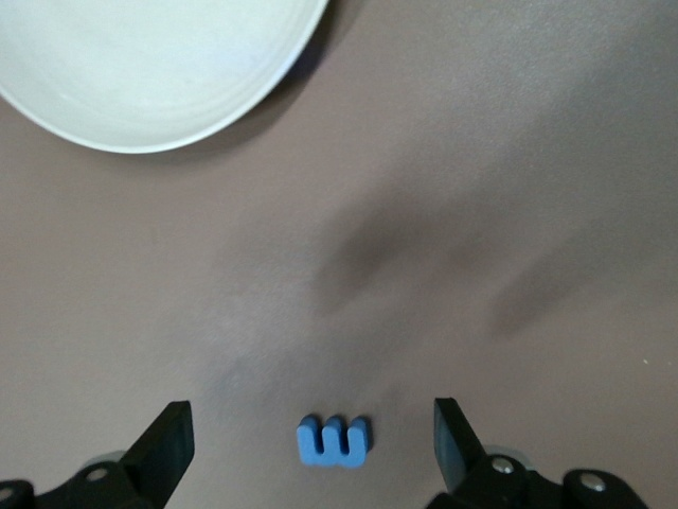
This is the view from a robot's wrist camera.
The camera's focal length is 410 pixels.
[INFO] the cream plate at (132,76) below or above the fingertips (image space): above
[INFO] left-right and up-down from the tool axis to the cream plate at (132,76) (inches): left by 3, then up by 6
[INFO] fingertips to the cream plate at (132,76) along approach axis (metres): 0.05
